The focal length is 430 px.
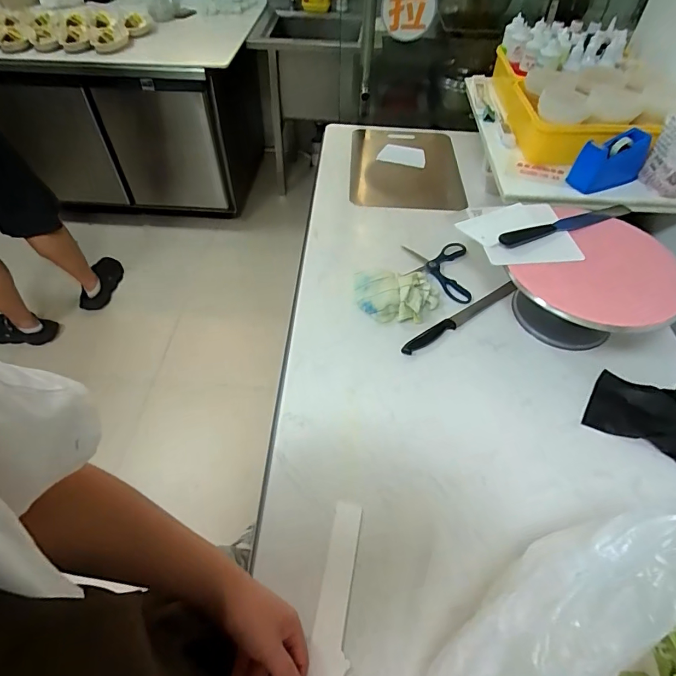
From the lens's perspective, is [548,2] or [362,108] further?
[548,2]

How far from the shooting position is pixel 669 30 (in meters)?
0.92

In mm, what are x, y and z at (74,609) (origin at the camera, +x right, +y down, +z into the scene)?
(-136, 139, 228)

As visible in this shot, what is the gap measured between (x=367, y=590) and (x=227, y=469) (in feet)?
5.53

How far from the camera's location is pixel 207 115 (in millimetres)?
1957

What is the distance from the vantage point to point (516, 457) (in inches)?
26.36

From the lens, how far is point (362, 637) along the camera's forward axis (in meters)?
0.52

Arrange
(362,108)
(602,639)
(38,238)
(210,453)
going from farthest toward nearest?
(210,453)
(38,238)
(362,108)
(602,639)

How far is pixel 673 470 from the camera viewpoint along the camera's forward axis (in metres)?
0.64

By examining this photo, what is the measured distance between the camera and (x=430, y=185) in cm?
116.8

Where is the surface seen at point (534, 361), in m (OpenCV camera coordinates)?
(0.349, 0.040, 0.767)

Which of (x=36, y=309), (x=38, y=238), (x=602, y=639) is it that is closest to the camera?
(x=602, y=639)

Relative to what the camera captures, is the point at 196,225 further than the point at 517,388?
Yes

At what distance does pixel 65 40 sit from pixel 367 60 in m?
1.45

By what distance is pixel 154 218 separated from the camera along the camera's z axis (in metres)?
2.53

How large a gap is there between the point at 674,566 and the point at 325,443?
42.2 centimetres

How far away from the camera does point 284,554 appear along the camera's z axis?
0.55 metres

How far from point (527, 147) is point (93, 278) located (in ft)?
6.23

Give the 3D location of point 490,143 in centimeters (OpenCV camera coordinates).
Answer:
(35.3, -45.1, 96.9)

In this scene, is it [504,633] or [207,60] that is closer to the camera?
[504,633]

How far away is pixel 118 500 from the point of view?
412 mm

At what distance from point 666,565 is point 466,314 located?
0.53 m

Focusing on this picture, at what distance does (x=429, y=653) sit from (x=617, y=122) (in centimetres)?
95.6
